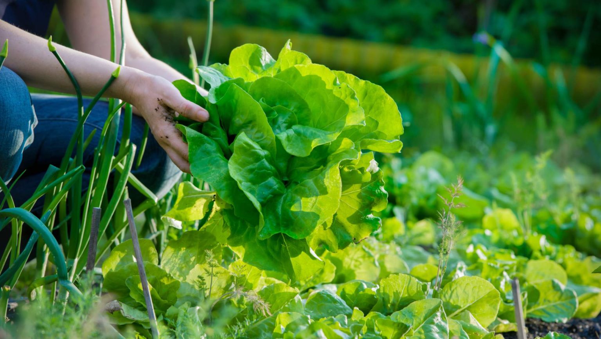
[INFO] the butterhead lettuce seen at (290, 157) span across: 30.9 cm.
[INFO] distance camera to the butterhead lettuce seen at (290, 157): 113.6 cm.
